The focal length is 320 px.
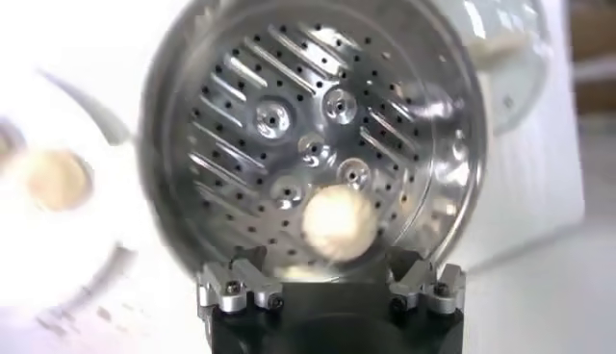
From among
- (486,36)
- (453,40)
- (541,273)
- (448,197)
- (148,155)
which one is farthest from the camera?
(486,36)

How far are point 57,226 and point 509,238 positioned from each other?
2.423 ft

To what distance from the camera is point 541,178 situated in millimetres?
620

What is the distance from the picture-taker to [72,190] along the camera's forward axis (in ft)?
1.315

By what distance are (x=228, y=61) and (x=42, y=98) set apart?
0.886ft

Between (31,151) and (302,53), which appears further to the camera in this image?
(31,151)

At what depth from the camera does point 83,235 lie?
1.338ft

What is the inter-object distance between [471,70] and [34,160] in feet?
1.681

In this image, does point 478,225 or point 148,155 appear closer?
point 148,155

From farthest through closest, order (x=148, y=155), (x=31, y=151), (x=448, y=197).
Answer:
1. (x=31, y=151)
2. (x=448, y=197)
3. (x=148, y=155)

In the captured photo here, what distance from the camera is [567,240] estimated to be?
0.533m

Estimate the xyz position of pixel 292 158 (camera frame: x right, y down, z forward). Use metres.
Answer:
(-0.021, -0.021, 0.333)

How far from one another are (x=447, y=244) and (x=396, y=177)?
0.089 meters

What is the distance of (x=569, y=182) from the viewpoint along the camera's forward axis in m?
0.641

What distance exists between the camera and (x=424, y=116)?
0.343m

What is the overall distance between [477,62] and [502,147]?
0.165m

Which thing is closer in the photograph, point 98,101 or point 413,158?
point 413,158

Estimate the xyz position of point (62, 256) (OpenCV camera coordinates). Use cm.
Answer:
(-32.3, 10.1, 40.4)

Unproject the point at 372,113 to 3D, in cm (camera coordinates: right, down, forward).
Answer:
(6.7, -7.2, 34.6)

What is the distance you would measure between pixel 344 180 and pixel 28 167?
389mm

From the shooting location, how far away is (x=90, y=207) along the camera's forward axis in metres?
0.407

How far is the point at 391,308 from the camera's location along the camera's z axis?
0.148 m

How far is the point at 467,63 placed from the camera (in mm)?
301
